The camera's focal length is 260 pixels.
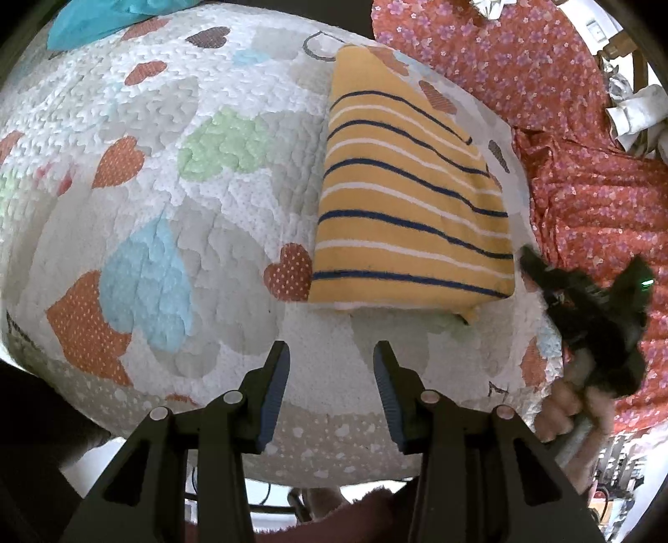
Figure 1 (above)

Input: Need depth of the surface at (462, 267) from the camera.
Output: 202 mm.
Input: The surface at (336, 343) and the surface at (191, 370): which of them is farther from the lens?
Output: The surface at (336, 343).
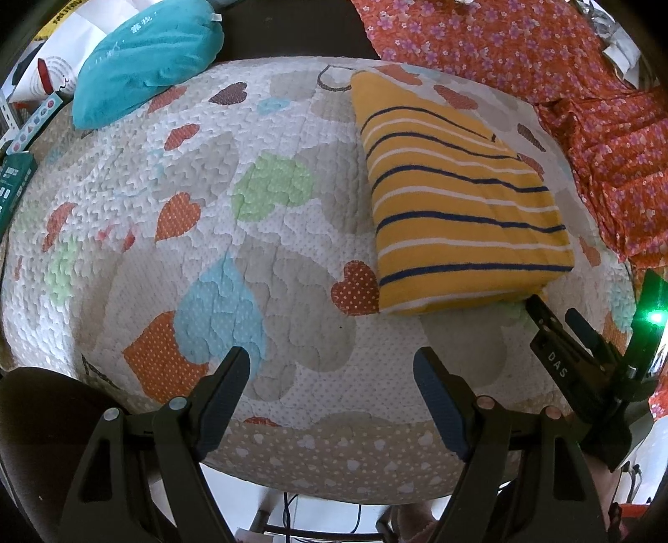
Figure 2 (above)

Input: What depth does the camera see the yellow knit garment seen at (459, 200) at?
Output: 179 mm.
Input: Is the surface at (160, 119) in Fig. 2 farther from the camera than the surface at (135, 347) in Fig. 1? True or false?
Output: True.
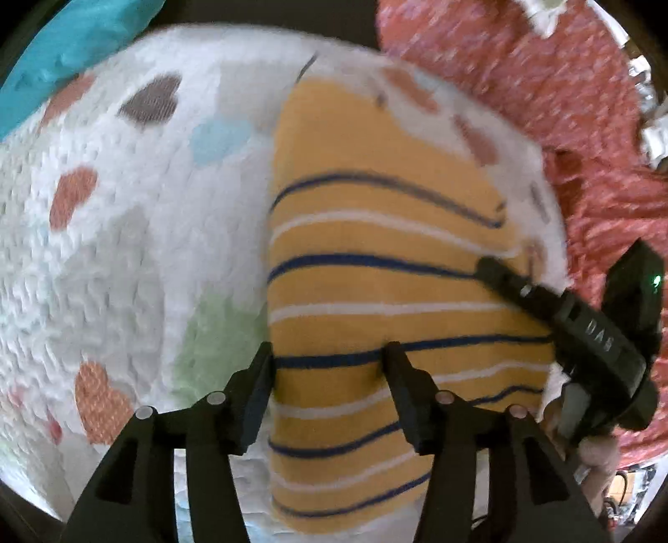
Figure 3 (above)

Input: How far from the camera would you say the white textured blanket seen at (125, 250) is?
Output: 127 mm.
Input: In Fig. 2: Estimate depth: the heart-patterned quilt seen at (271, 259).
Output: 209 mm.
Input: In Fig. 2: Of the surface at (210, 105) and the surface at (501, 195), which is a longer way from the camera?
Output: The surface at (210, 105).
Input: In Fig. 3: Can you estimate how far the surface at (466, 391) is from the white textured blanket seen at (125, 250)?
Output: 241 mm.
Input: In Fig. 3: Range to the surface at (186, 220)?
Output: 145 mm.
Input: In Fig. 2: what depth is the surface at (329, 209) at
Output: 230 mm.
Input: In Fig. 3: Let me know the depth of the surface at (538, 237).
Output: 300 mm.
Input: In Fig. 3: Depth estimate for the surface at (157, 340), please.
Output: 124 mm.
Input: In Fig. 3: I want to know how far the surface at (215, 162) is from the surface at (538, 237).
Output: 428 mm.
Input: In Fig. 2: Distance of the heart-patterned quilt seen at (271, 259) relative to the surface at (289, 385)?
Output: 102 mm.
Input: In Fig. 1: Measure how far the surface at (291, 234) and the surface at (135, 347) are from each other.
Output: 151 mm.
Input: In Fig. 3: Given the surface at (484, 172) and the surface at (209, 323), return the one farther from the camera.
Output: The surface at (484, 172).
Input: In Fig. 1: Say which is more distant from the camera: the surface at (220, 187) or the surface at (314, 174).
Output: The surface at (314, 174).
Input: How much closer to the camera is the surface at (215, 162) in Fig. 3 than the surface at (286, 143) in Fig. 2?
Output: 108 mm.
